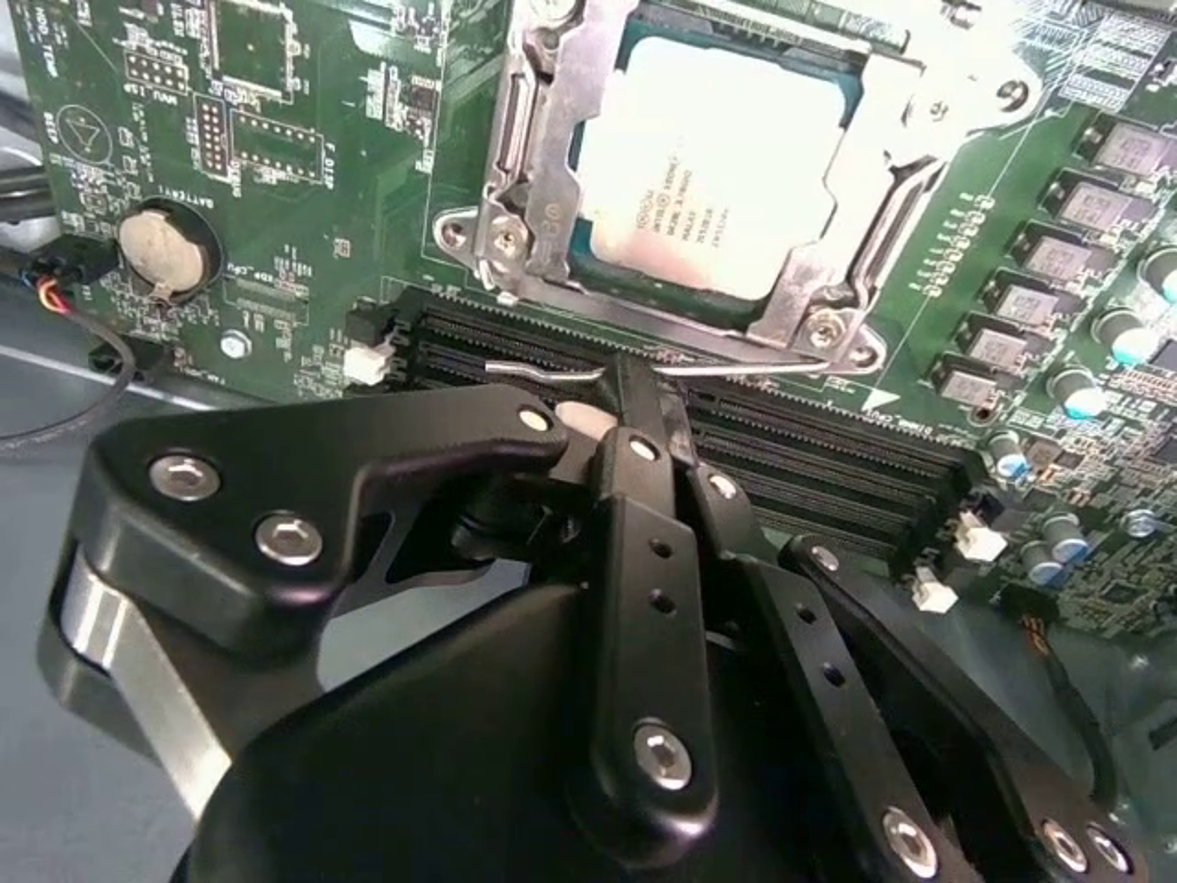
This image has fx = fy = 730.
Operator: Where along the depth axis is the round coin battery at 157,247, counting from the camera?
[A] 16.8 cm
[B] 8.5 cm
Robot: A
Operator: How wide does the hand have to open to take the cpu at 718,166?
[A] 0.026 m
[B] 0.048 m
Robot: B
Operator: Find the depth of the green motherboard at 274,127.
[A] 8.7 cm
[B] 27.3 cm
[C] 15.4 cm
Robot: C
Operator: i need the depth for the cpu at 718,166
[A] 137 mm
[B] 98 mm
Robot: A
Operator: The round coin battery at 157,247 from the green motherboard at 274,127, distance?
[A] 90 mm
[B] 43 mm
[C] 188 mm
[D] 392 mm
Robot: B
